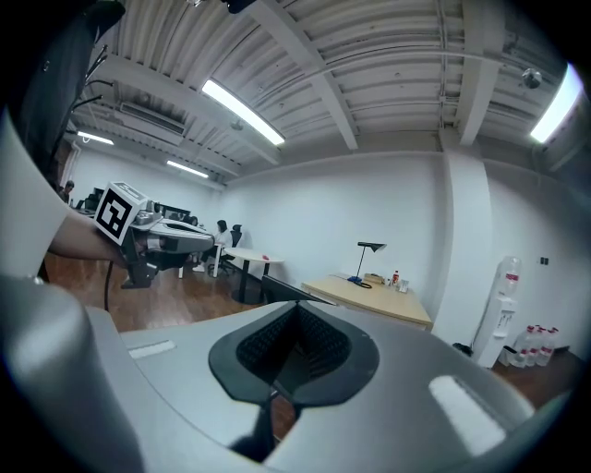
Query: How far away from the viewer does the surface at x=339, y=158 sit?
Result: approximately 2.194 metres
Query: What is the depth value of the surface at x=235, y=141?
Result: approximately 2.731 metres
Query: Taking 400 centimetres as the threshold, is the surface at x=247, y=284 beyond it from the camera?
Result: no
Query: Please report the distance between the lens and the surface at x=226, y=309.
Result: approximately 1.610 metres
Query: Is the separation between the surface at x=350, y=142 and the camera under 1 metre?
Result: no
